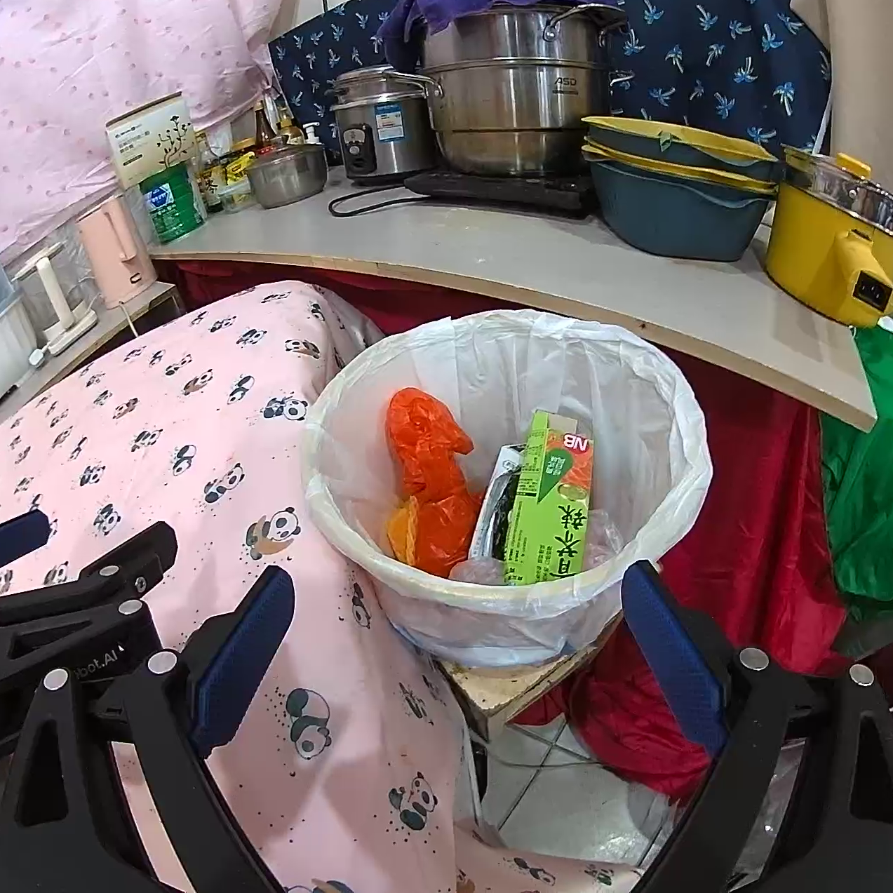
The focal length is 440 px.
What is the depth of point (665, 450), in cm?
26.2
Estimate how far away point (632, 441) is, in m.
0.322
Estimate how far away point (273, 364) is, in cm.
35.2
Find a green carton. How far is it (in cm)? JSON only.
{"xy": [548, 501], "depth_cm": 30.9}
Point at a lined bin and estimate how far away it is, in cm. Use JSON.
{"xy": [682, 431], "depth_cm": 23.8}
